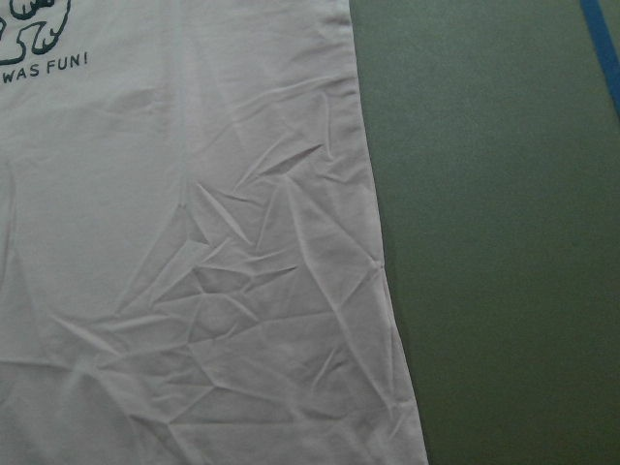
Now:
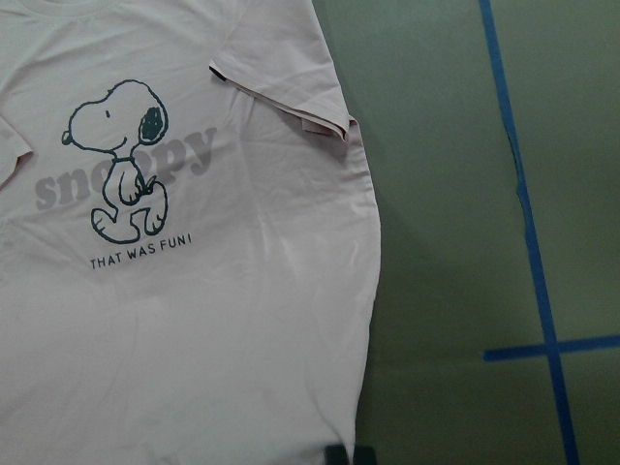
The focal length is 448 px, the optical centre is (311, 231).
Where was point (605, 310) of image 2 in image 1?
out of view
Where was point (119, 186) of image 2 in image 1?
out of view
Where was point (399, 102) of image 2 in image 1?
[444, 137]
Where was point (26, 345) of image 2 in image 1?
out of view
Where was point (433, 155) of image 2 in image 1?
[509, 228]
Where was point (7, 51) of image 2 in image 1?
out of view
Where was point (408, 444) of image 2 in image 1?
out of view
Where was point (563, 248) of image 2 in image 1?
out of view
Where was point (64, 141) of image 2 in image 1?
out of view
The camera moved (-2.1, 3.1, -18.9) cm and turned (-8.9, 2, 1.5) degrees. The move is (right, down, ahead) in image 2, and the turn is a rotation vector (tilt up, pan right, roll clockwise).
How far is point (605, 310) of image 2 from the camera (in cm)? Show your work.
In image 1: out of view, so can't triangulate
Estimated depth: about 38.7 cm
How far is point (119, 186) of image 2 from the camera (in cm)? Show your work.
In image 1: out of view, so can't triangulate
Estimated depth: about 46.8 cm
